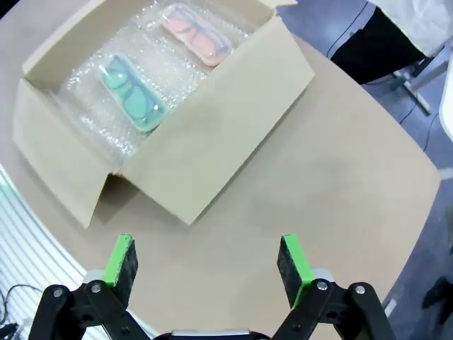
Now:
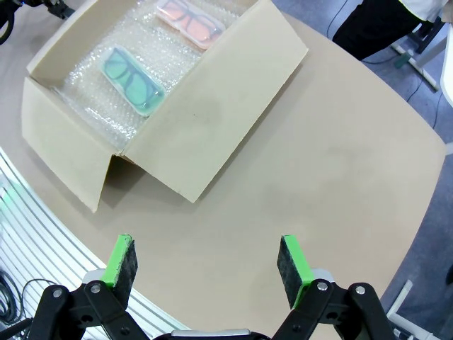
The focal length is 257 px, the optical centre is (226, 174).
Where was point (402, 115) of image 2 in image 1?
[400, 144]
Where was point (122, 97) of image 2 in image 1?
[120, 109]
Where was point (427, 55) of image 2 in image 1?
[423, 79]
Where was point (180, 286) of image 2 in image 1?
[172, 307]
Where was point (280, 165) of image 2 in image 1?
[279, 190]
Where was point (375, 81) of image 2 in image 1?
[377, 108]
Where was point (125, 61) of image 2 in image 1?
[126, 70]
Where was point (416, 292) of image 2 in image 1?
[400, 311]
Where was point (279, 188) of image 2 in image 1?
[276, 213]
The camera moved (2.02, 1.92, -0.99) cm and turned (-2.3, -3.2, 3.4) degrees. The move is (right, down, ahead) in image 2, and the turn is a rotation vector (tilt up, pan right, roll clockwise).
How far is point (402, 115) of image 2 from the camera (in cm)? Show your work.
Match in image 1: (400, 144)
Lens distortion: too large to triangulate
Estimated depth ~ 43.1 cm
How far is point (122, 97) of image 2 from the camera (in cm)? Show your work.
Match in image 1: (120, 109)
Lens distortion: too large to triangulate
Estimated depth ~ 41.5 cm
